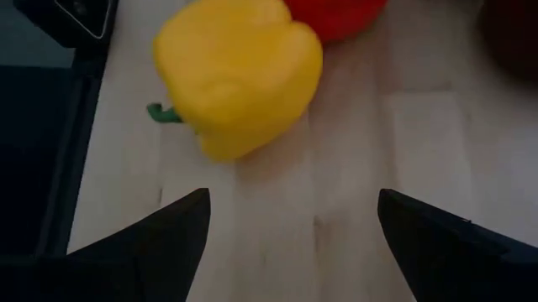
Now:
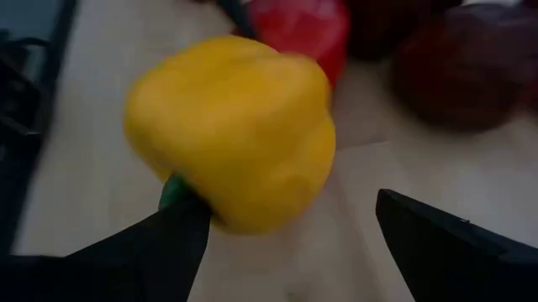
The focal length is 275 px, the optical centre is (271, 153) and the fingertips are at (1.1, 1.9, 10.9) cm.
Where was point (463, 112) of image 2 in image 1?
out of view
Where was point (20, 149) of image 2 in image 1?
[88, 52]
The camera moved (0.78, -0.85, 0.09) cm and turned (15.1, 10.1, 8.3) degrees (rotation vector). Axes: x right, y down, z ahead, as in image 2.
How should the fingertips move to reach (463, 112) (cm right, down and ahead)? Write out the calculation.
Same point in image 1: out of view, so can't triangulate
Depth by eye: about 16.3 cm
Right of the camera: about 11.6 cm
Down from the camera: about -2.4 cm
Offset = (right, down, depth) - fingertips = (11.6, -2.4, 16.3) - (1.1, 1.9, 10.9) = (10.5, -4.3, 5.4) cm
Would the fingertips close on that exact spot? no
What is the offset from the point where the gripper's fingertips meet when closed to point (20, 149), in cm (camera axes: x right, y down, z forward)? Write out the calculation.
Same point in image 1: (88, 52)
Lens distortion: small
Corrected for the turn = (88, 52) rotated by (-15.1, -10.1, -8.3) degrees = (11, 153)
Disparity in x = 11 - 20 = -9 px, too small to triangulate
Depth by eye: about 19.2 cm
Right of the camera: about -17.8 cm
Down from the camera: about -0.3 cm
Offset = (right, down, depth) - fingertips = (-17.8, -0.3, 19.2) - (1.1, 1.9, 10.9) = (-18.9, -2.2, 8.3) cm
Would the fingertips close on that exact spot? no
